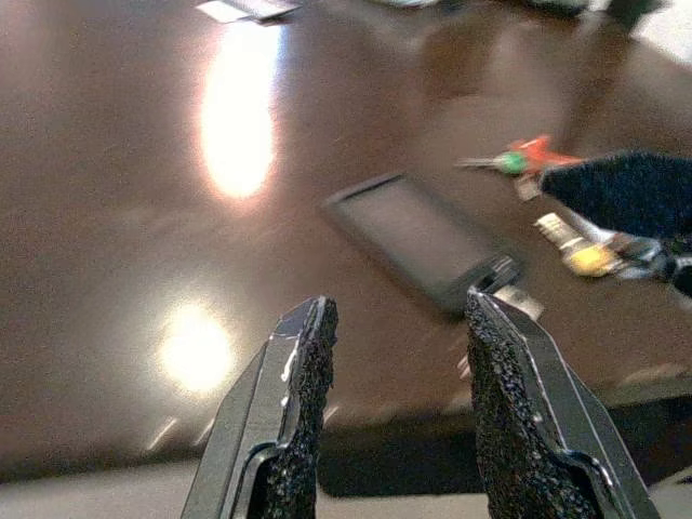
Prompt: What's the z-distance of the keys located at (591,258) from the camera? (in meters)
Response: approx. 0.234 m

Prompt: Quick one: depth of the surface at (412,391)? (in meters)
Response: approx. 0.169 m

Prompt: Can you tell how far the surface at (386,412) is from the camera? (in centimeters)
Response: approx. 16.3 cm

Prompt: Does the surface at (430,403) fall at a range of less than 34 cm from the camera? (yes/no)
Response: yes

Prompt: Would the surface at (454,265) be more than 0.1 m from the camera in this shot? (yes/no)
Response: yes

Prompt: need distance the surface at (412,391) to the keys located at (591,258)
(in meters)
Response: approx. 0.133 m

